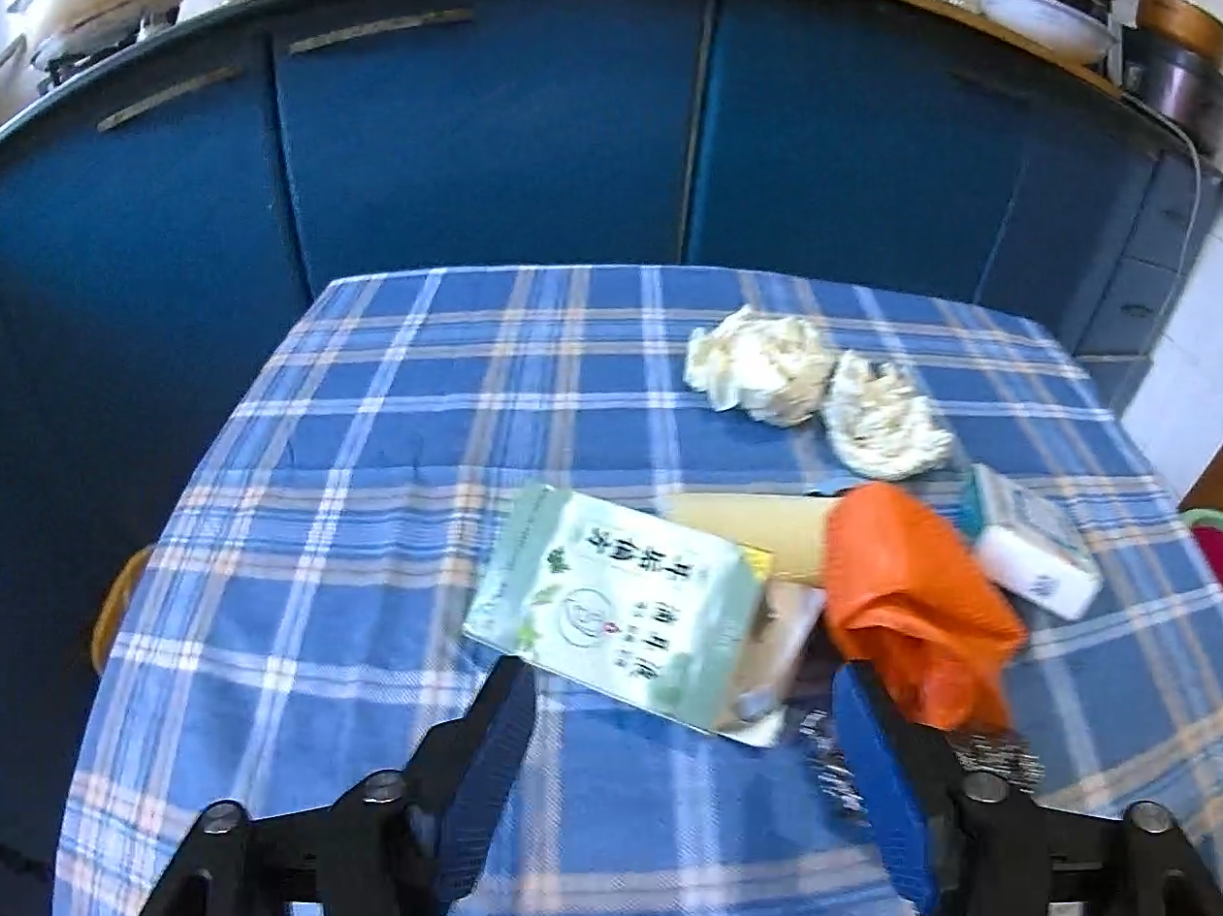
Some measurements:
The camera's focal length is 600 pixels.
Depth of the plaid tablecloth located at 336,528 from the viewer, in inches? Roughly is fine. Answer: The plaid tablecloth located at 336,528 is at a depth of 9 in.
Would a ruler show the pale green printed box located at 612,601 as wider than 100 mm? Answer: No
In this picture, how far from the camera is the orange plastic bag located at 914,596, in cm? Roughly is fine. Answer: The z-distance from the camera to the orange plastic bag located at 914,596 is 15 cm.
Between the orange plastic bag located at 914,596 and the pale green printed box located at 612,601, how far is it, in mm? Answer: The segment joining the pale green printed box located at 612,601 and the orange plastic bag located at 914,596 has a length of 87 mm.
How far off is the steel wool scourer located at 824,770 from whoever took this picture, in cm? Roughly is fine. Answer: From the lens, the steel wool scourer located at 824,770 is about 17 cm away.
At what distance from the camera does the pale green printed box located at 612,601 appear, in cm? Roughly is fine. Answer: The pale green printed box located at 612,601 has a depth from the camera of 18 cm.
